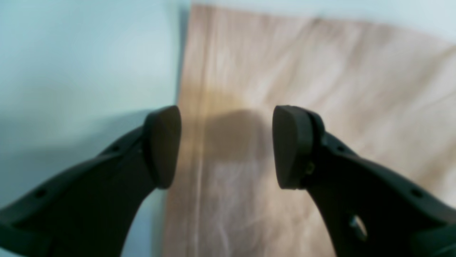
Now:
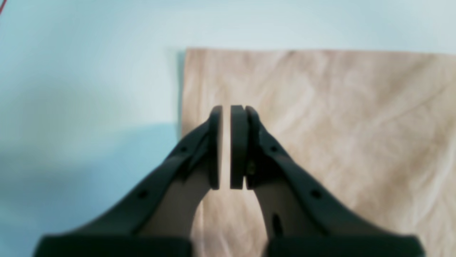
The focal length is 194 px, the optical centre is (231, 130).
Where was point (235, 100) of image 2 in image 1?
[248, 68]
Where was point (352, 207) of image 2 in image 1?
hidden
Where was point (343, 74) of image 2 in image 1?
[378, 49]
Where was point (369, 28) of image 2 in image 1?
out of view
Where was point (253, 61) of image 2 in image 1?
[273, 25]
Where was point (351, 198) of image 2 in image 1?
hidden
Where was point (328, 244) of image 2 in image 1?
on the gripper
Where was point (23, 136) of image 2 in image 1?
out of view
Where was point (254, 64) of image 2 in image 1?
[274, 28]
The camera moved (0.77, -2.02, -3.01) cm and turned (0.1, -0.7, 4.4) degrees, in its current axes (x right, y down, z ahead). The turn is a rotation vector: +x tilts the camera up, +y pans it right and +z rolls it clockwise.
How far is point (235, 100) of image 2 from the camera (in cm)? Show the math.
Match in image 1: (248, 68)
Lens distortion: small
Corrected for the turn = (248, 68) rotated by (-0.1, 0.7, -4.4) degrees = (246, 67)
Shift in y = 67 − 100 = -33 px
Pixels from centre = 67 − 130 = -63 px
Depth = (focal length × move down − pixels from centre × move ahead) / shift = (194 × (-2.02) − (-63) × (-3.01)) / (-33) = (-391.88 − 189.63) / (-33) = -581.51 / (-33) = 17.6 cm
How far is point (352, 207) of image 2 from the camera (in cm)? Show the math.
Match in image 1: hidden, so can't triangulate
Estimated depth ≈ 15.0 cm
